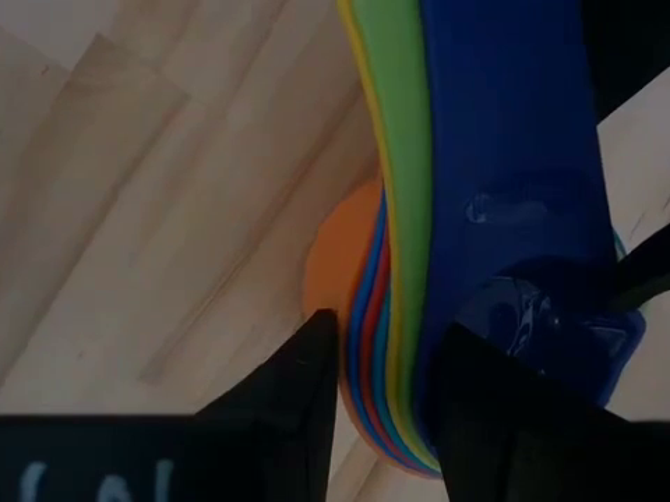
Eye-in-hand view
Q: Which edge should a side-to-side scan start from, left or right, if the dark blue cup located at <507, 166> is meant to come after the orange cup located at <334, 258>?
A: Left
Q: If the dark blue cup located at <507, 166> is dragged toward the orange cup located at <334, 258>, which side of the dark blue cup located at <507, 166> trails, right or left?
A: Right
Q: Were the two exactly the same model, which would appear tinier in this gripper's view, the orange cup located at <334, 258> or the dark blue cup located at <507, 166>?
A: The orange cup
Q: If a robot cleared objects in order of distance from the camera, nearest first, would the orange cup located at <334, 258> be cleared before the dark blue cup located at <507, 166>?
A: No
